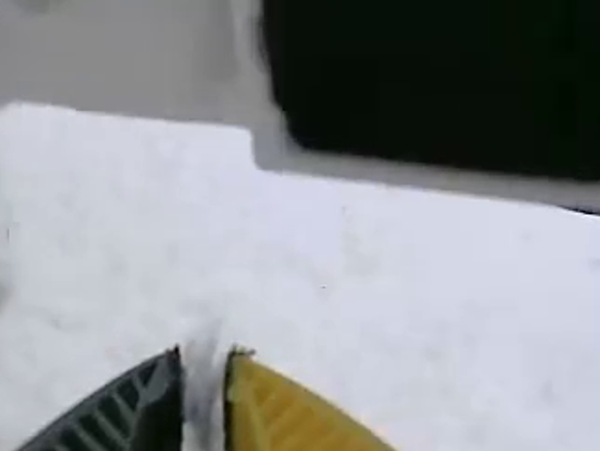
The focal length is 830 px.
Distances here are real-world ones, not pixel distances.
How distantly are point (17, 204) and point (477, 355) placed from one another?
0.631 feet

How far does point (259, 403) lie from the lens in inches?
4.56

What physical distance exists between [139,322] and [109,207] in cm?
6.4

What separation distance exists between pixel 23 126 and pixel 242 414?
29.4cm

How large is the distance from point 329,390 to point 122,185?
0.131 m

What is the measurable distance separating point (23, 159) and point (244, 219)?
0.329 feet

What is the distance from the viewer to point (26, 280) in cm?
30.7

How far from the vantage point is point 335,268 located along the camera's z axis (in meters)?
0.345

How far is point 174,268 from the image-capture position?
0.326 metres

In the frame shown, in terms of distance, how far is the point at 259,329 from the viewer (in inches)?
12.26

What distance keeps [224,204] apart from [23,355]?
0.115 metres

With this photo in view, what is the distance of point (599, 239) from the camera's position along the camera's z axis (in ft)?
1.303

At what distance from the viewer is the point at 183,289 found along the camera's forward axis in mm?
320

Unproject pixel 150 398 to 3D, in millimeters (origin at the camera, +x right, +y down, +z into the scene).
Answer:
(-20, 23, 113)

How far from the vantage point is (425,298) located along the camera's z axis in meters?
0.342

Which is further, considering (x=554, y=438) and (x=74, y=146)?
(x=74, y=146)

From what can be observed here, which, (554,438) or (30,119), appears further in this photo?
(30,119)

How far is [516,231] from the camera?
38.8cm

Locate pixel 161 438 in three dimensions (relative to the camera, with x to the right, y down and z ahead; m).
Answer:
(-0.019, 0.028, 0.112)

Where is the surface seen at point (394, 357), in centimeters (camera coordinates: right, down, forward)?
(3.5, 4.9, 31.5)
